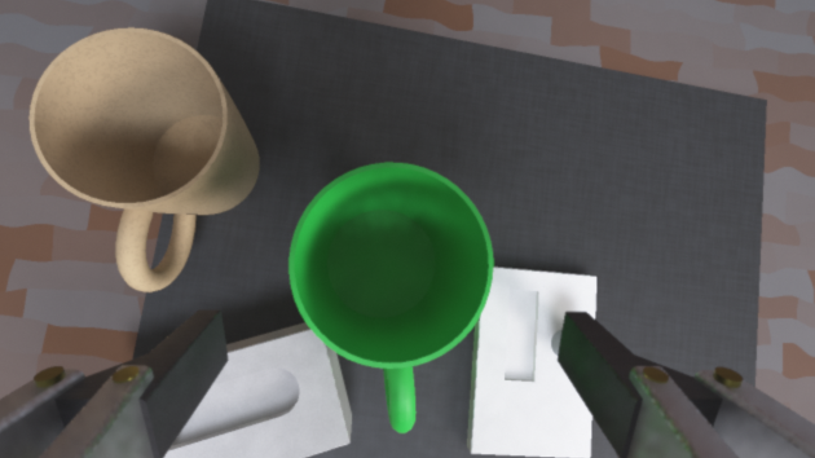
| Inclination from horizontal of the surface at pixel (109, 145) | 84° |
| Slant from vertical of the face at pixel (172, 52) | 3° |
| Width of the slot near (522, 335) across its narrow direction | 18 millimetres |
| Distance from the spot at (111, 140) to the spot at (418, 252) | 164 millimetres |
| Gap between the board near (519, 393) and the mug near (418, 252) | 25 millimetres |
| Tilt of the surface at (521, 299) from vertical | 90° |
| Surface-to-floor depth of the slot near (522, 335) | 3 millimetres |
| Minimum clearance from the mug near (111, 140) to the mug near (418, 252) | 44 millimetres |
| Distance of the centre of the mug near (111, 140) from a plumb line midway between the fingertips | 126 millimetres |
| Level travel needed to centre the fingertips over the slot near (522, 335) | 84 millimetres |
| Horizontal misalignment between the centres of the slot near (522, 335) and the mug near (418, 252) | 90 millimetres |
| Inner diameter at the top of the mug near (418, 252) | 68 millimetres |
